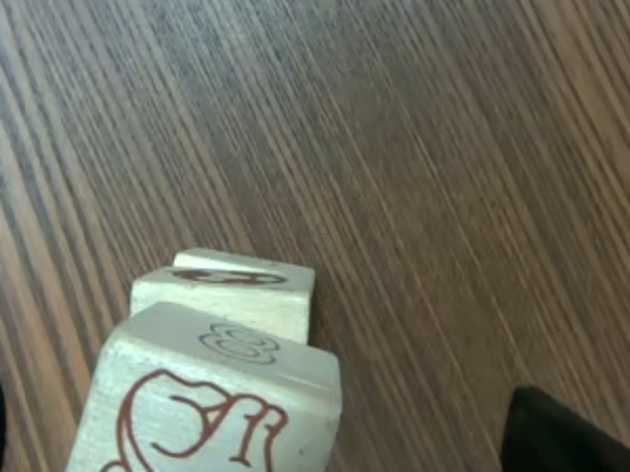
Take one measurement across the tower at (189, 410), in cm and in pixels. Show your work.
Physical span ~ 3.0 cm
Opposite edges: (93, 387), (332, 446)
Span in pixels = sqrt((332 - 93)**2 + (446 - 387)**2) = 246 px
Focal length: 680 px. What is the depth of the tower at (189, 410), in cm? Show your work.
Distance from the camera = focal length * physical span / span in pixels = 680 * 3.0 / 246 = 8.3 cm
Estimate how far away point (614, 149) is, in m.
0.167
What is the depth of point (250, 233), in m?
0.174
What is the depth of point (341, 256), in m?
0.171
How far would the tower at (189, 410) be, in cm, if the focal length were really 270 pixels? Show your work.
Distance from the camera = focal length * physical span / span in pixels = 270 * 3.0 / 246 = 3.3 cm
